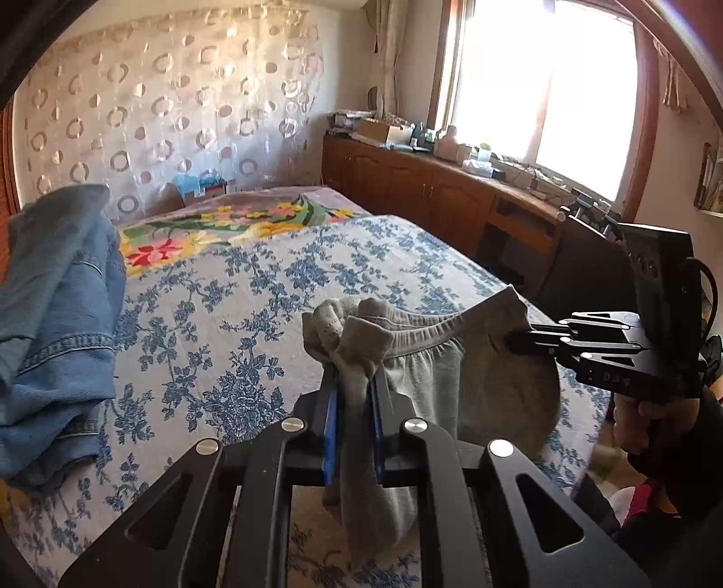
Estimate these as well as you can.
Operator: Is the wooden cabinet located at (429, 189) less than 3 m out from the lens? Return a boolean.
Robot: true
Operator: How far back from the lens is point (180, 95)? Round it.
Robot: 1.1 m
Operator: distance from camera to point (476, 142)? Round it.
Robot: 1.5 m
Operator: Give me the range from the camera to point (133, 339). Round it.
Robot: 0.2 m
